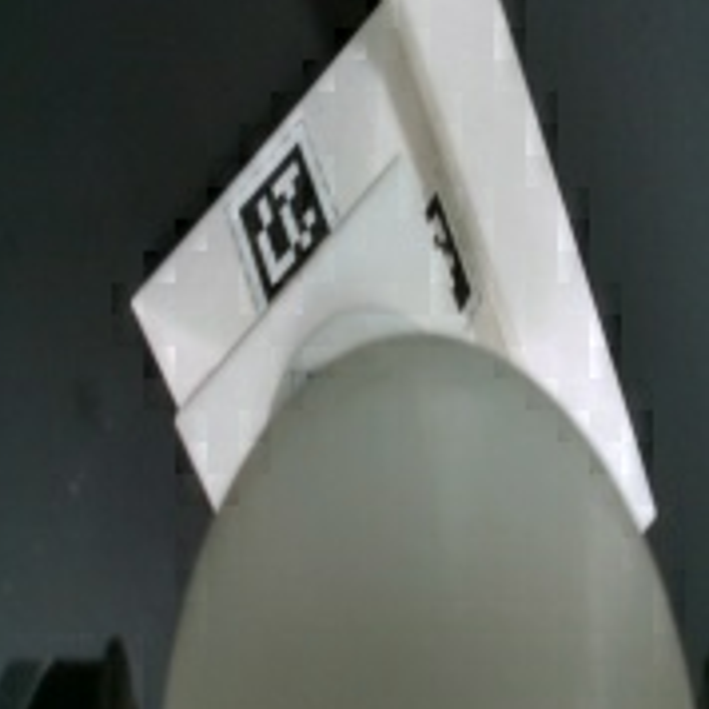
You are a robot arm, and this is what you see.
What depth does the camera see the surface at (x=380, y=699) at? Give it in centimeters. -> 6.8 centimeters.
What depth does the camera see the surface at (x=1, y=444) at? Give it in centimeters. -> 19.0 centimeters.
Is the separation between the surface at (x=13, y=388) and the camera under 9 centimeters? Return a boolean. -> False
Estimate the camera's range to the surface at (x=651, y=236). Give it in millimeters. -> 201 millimeters.
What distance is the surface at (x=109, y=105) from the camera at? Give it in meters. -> 0.182 meters.
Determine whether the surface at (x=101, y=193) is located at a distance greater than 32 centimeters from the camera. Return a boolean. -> False
